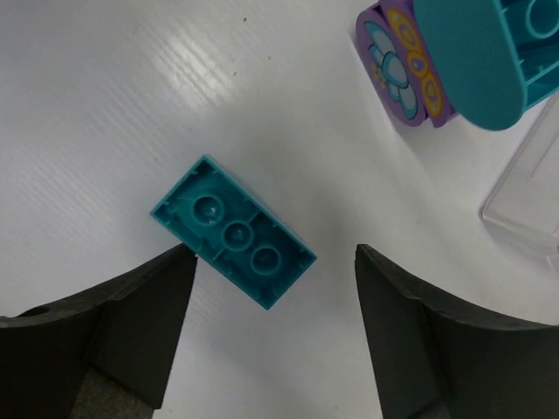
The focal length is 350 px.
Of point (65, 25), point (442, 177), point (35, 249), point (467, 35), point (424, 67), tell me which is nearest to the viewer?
point (467, 35)

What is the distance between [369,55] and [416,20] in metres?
0.052

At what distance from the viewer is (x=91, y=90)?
173 millimetres

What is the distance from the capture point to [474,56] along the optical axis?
11.3 cm

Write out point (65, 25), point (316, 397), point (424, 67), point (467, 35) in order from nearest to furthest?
point (467, 35) → point (424, 67) → point (65, 25) → point (316, 397)

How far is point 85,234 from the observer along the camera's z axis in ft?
0.626

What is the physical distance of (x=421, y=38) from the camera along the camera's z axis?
13.2 centimetres

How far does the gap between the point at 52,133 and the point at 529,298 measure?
33.0 centimetres

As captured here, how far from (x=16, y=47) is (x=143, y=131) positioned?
0.218 ft

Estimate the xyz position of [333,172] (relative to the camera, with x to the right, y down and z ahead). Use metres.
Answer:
(0.032, -0.022, 0.203)

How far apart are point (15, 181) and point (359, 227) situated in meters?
0.192

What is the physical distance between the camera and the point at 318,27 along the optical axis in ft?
0.595

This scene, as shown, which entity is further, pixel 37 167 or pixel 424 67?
pixel 37 167

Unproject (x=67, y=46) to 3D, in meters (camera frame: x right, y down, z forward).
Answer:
(-0.103, -0.079, 0.166)

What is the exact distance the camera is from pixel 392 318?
95mm

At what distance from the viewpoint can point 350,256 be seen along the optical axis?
0.719 ft

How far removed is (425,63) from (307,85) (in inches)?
2.63

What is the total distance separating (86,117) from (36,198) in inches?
2.00

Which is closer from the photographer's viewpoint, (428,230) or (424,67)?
(424,67)

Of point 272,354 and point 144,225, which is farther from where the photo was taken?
point 272,354

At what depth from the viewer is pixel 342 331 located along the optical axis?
9.17 inches

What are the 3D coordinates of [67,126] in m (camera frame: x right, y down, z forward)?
(-0.108, -0.042, 0.175)

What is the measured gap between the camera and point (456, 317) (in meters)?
0.069
